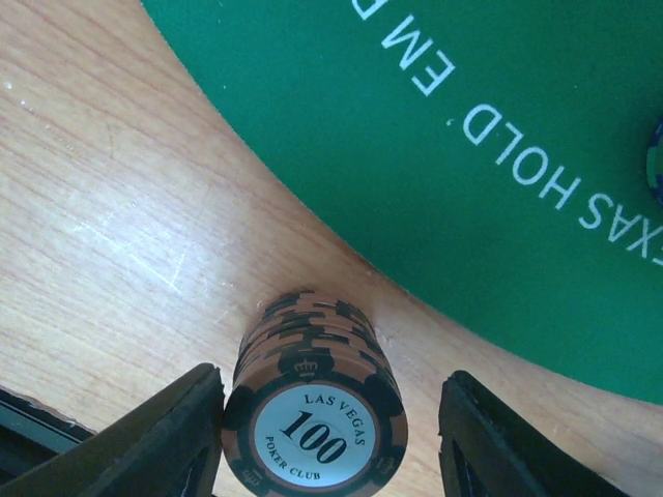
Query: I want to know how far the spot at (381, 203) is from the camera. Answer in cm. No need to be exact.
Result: 11 cm
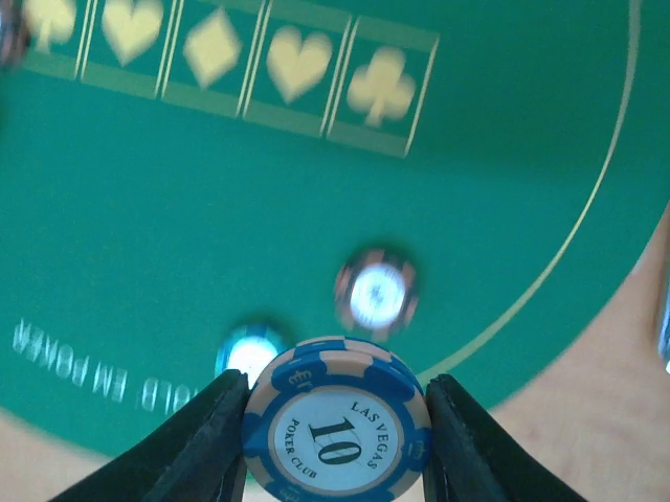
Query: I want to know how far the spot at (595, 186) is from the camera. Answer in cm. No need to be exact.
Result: 21 cm
